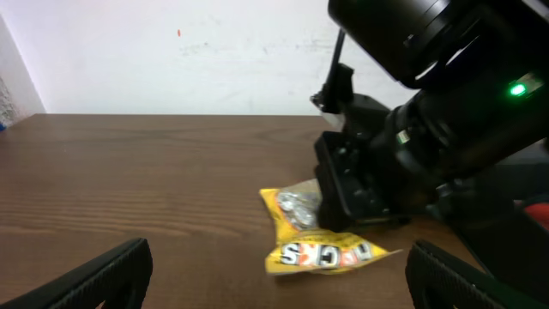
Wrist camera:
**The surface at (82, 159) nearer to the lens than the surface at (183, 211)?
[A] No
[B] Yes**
A

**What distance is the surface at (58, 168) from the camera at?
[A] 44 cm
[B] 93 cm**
A

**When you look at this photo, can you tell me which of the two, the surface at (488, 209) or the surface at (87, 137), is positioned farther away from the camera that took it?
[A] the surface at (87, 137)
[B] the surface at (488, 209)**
A

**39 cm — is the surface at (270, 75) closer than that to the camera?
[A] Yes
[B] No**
B

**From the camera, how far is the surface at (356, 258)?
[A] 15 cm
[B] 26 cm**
B

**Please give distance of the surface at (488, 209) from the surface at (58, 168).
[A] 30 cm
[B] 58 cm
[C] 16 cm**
B

